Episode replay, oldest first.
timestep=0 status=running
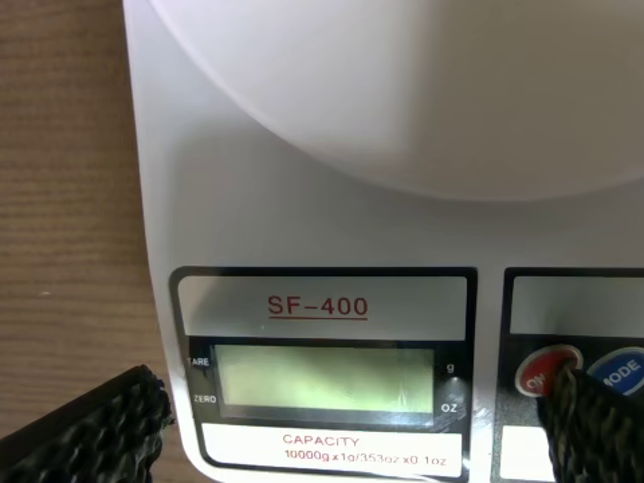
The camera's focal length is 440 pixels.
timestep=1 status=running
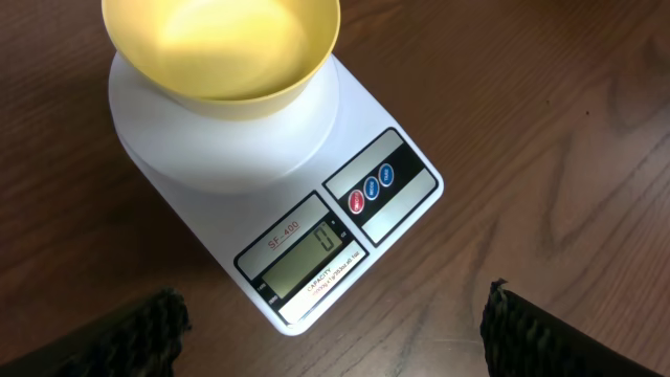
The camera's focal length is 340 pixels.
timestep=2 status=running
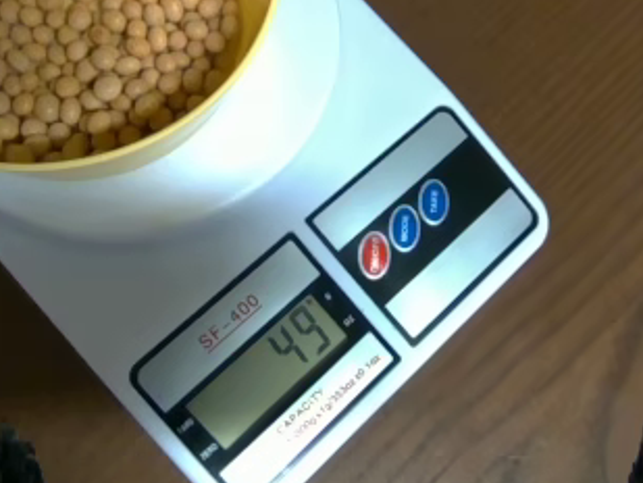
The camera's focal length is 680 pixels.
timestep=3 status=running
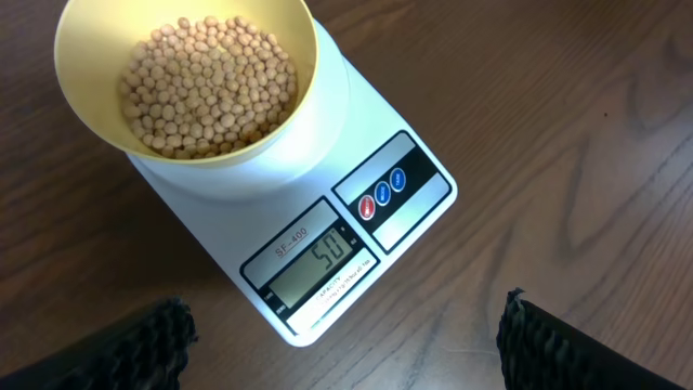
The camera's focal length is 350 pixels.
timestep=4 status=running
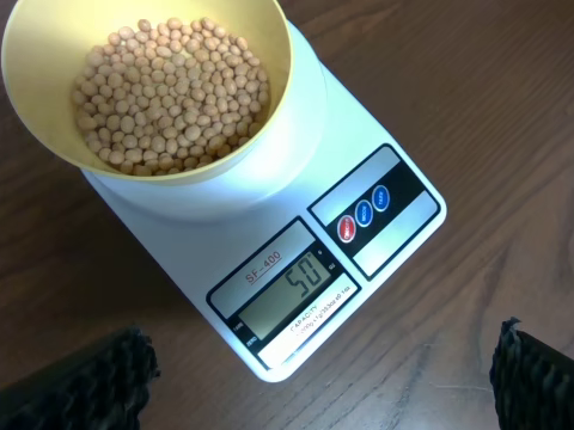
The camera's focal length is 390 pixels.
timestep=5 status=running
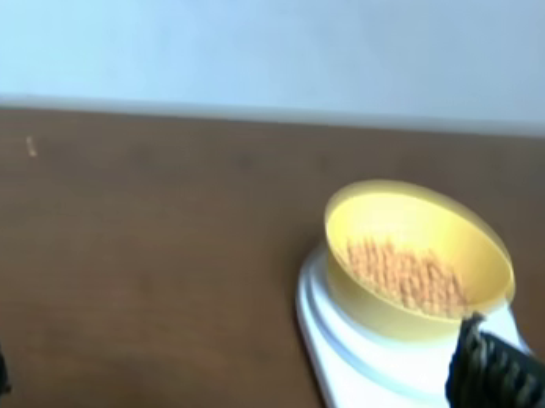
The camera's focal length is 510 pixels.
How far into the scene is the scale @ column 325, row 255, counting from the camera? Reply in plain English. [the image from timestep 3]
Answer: The camera depth at the scale @ column 325, row 255 is 0.216 m.
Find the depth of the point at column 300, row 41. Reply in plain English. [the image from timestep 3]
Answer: Relative to the camera, the point at column 300, row 41 sits at a depth of 0.193 m.
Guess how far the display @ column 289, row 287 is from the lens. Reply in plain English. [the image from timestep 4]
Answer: From the lens, the display @ column 289, row 287 is about 0.215 m away.
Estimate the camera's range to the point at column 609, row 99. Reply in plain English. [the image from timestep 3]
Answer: The z-distance from the camera to the point at column 609, row 99 is 0.311 m.
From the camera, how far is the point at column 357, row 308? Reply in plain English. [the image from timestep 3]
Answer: Looking through the camera, the point at column 357, row 308 is about 0.229 m away.
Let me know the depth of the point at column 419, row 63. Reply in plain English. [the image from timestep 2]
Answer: The distance between the lens and the point at column 419, row 63 is 0.244 m.
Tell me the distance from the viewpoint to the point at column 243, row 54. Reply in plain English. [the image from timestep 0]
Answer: The point at column 243, row 54 is at a depth of 0.078 m.
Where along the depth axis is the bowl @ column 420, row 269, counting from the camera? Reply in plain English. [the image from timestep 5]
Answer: The camera depth at the bowl @ column 420, row 269 is 0.362 m.
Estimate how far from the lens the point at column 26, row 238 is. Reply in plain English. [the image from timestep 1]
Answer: The camera is separated from the point at column 26, row 238 by 0.206 m.
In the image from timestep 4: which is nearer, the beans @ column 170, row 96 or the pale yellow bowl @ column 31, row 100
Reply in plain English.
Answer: Of the beans @ column 170, row 96 and the pale yellow bowl @ column 31, row 100, the one in front from the camera's view is the pale yellow bowl.
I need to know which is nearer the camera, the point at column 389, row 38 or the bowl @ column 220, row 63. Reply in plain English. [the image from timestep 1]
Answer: Of the point at column 389, row 38 and the bowl @ column 220, row 63, the camera is closer to the bowl @ column 220, row 63.
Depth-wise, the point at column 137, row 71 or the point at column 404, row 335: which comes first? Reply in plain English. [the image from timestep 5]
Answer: Of the point at column 137, row 71 and the point at column 404, row 335, the one in front from the camera's view is the point at column 404, row 335.
